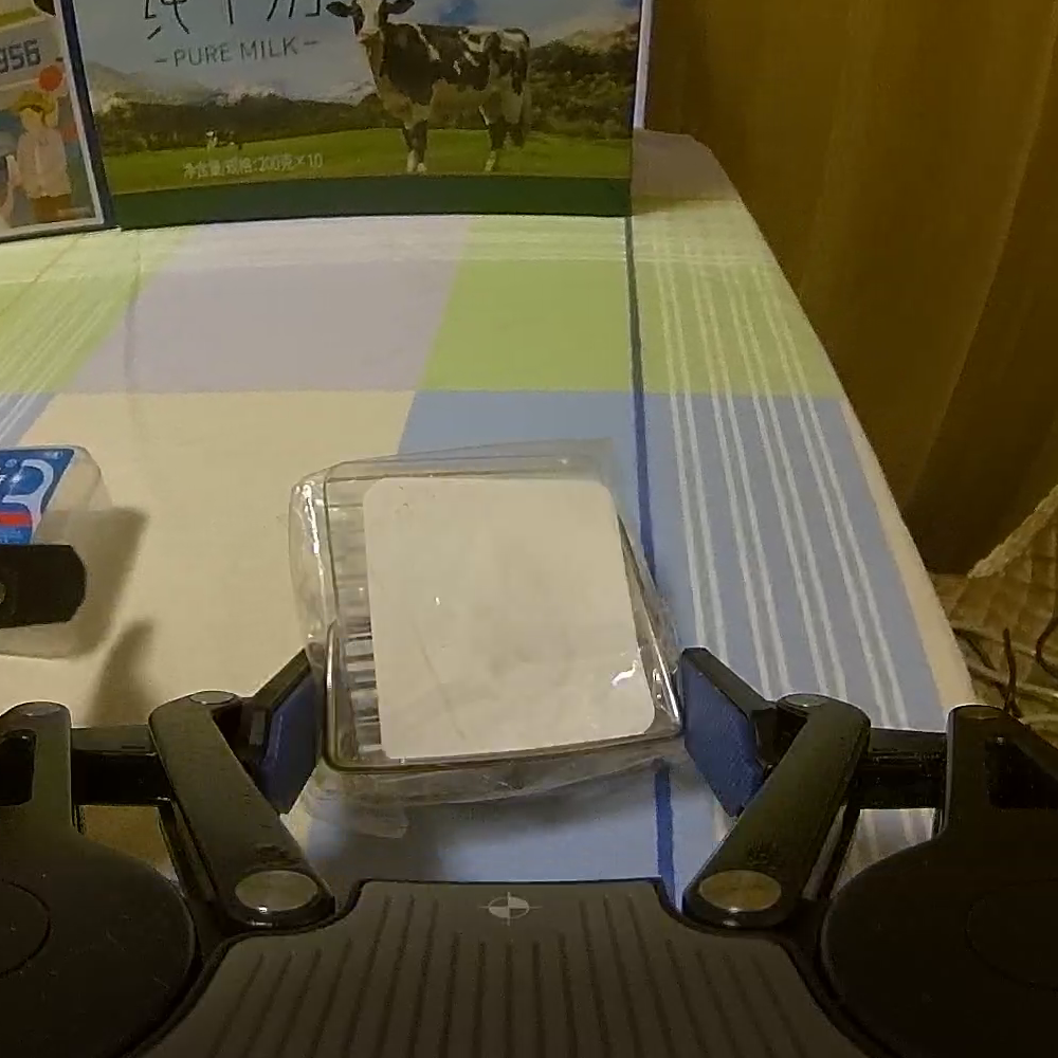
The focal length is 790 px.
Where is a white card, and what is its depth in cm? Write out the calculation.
Pixel: (499, 602)
Opposite edges: (370, 622), (631, 600)
Size in pixels = √((631 − 370)² + (622 − 600)²) = 262 px
Real size ≈ 4.4 cm
Distance = focal length × real size ÷ size in pixels = 790 × 4.4 ÷ 262 = 13.3 cm
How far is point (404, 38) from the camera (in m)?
0.316
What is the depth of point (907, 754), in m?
0.082
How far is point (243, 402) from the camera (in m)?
0.265
